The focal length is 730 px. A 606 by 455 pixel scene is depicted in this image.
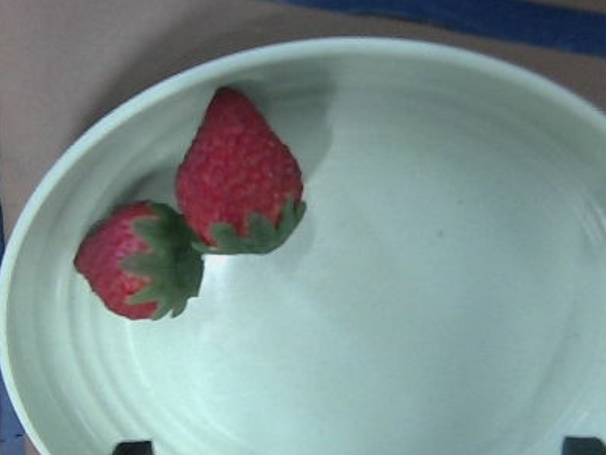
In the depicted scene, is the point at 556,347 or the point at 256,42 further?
the point at 556,347

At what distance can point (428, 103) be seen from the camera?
0.170 m

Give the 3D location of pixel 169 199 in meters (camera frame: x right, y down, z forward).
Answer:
(-0.035, -0.007, 0.193)

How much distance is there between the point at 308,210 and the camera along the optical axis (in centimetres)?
19.5

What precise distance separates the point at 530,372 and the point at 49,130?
6.07 inches

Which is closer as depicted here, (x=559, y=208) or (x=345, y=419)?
(x=559, y=208)

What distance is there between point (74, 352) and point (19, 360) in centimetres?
1.5

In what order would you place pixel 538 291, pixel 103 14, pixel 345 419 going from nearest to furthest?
pixel 103 14
pixel 538 291
pixel 345 419

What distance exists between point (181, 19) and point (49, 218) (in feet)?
0.193

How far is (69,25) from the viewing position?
0.181 meters

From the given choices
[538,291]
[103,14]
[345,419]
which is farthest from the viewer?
[345,419]

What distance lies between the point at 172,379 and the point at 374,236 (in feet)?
0.265

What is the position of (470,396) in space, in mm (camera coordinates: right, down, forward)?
(52, 53, 225)

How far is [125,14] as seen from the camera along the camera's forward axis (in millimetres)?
179

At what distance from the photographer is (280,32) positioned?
17.8cm

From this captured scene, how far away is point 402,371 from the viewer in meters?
0.222

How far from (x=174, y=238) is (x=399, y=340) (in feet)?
0.246

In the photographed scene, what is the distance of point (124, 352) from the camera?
0.221 m

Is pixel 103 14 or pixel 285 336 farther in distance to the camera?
pixel 285 336

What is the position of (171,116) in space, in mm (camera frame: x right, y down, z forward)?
(-30, -25, 170)

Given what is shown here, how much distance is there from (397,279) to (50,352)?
103mm

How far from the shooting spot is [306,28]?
6.96 inches

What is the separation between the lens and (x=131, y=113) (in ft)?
0.535
